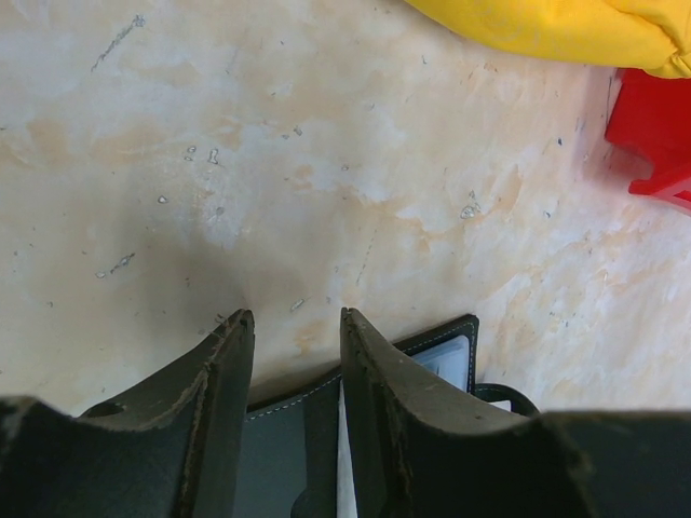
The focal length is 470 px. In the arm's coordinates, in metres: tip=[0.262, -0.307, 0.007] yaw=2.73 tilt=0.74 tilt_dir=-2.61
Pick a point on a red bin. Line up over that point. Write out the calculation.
Red bin: at (676, 116)
Going straight down, the gripper lands at: (277, 308)
Offset right in the picture ≈ 0.183 m
Offset up in the picture ≈ 0.063 m
Picture right, in the arm's axes = (cos(yaw), sin(yaw)) = (cos(2.73), sin(2.73)) = (-0.916, 0.400)
Picture up, in the arm's axes = (-sin(yaw), cos(yaw)) = (-0.400, -0.916)
Move = offset right × picture right + offset up × picture up = 0.183 × (-0.916, 0.400) + 0.063 × (-0.400, -0.916) = (-0.193, 0.015) m
Target = tip + move = (0.262, -0.307) + (-0.193, 0.015) = (0.069, -0.292) m
Distance to move = √((-0.193)² + 0.015²) = 0.194 m
Lined up to begin with (within 0.02 m)? 0.194 ≥ 0.02, so no
